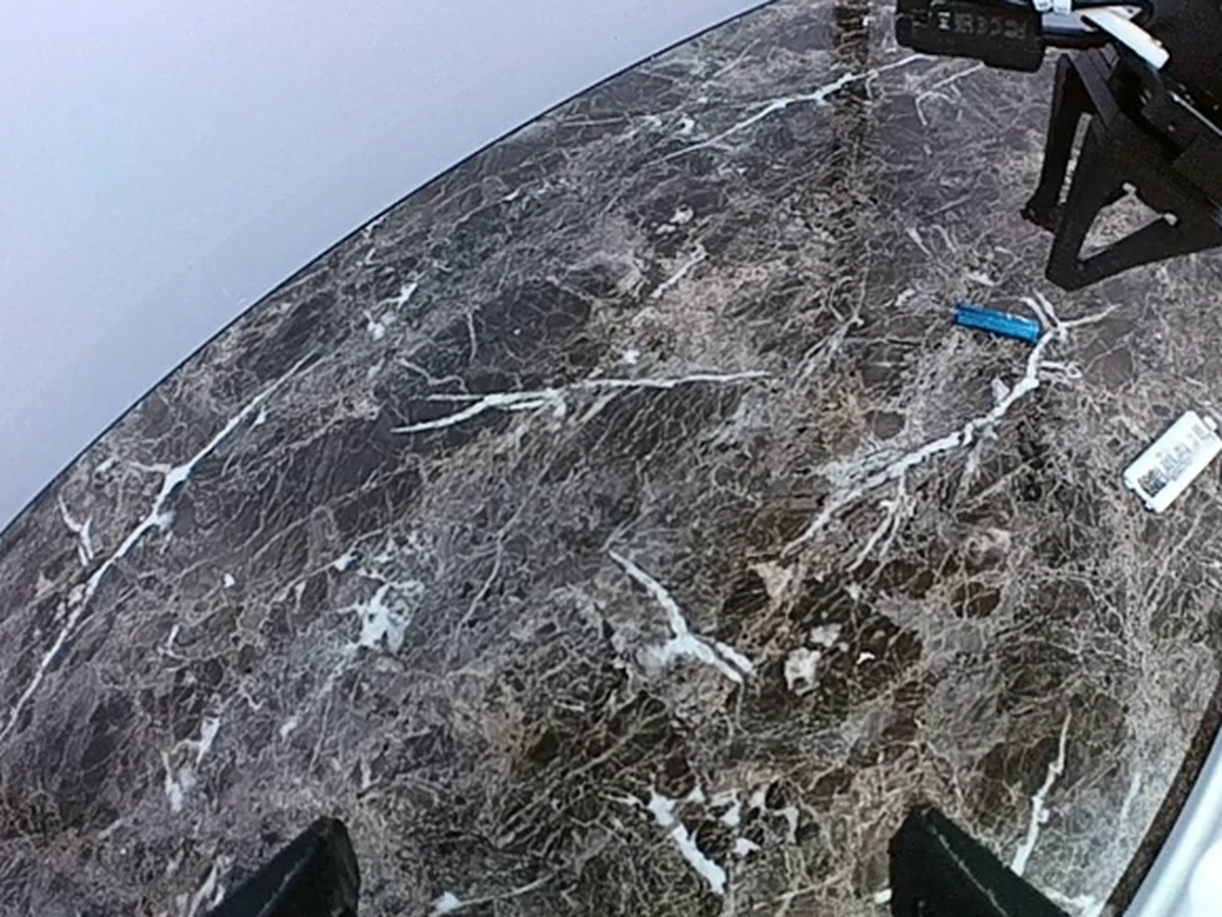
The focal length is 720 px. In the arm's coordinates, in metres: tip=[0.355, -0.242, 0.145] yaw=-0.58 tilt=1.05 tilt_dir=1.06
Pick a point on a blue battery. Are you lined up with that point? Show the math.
Blue battery: at (976, 319)
Going straight down, the gripper lands at: (681, 897)
Gap right in the picture ≈ 0.157 m
Gap up in the picture ≈ 0.227 m
Picture right, in the arm's axes = (cos(yaw), sin(yaw)) = (cos(-0.58), sin(-0.58)) = (0.836, -0.548)
Picture up, in the arm's axes = (-sin(yaw), cos(yaw)) = (0.548, 0.836)
Move = gap right * picture right + gap up * picture up = 0.157 * (0.836, -0.548) + 0.227 * (0.548, 0.836) = (0.256, 0.104) m
Goal = tip + move = (0.355, -0.242) + (0.256, 0.104) = (0.611, -0.138) m
Length of the move = sqrt(0.256^2 + 0.104^2) = 0.276 m
Lined up (within 0.02 m)? 0.276 >= 0.02, so no
